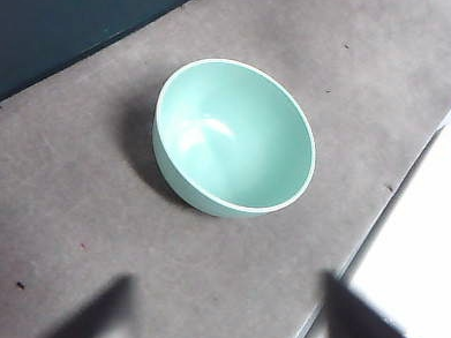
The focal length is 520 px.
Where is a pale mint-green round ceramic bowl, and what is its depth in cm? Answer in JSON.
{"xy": [234, 145], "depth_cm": 40.9}
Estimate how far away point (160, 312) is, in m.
0.335
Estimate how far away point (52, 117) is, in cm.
36.4
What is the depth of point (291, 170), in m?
0.374
